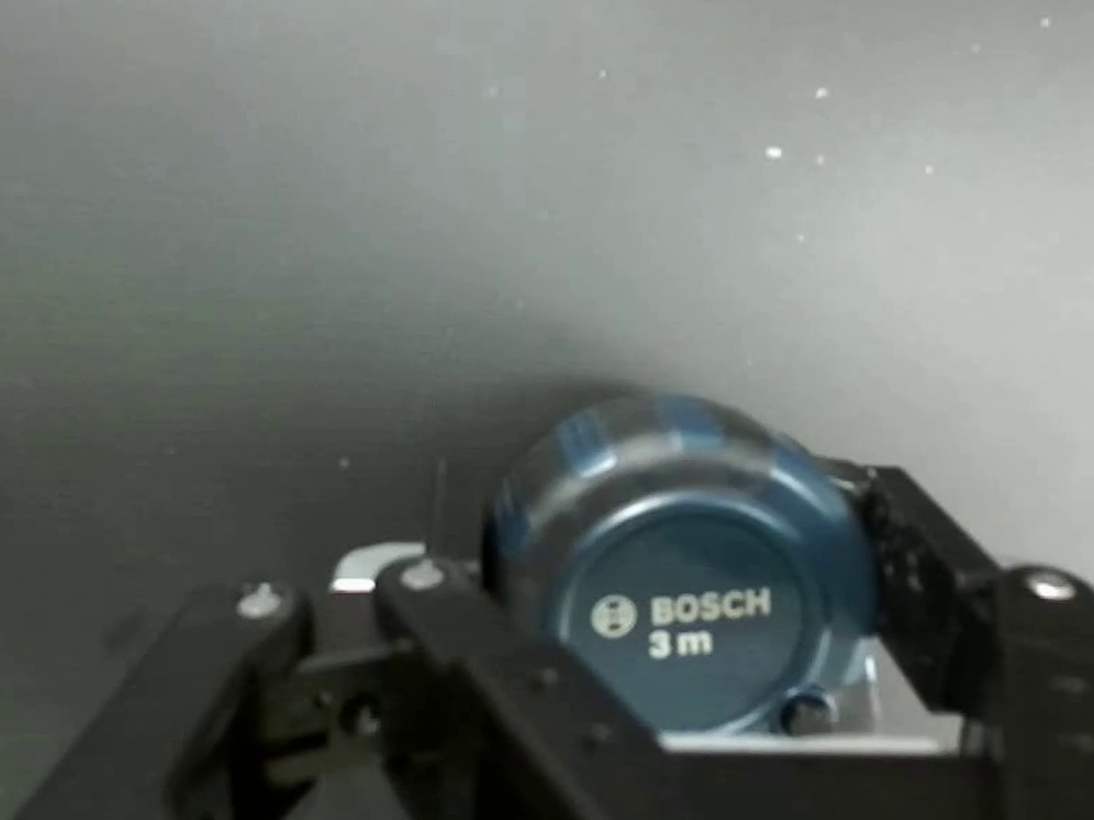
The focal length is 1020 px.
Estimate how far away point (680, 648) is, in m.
0.15
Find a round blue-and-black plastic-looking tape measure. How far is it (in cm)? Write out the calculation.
Location: (676, 553)
Edge pixels: (540, 440), (847, 681)
Size in the image = √((847 − 540)² + (681 − 440)²) = 390 px
Real size ≈ 5.9 cm
Distance = focal length × real size ÷ size in the image = 1020 × 5.9 ÷ 390 = 15.4 cm
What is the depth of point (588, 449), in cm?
15.3
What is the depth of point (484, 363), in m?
0.19
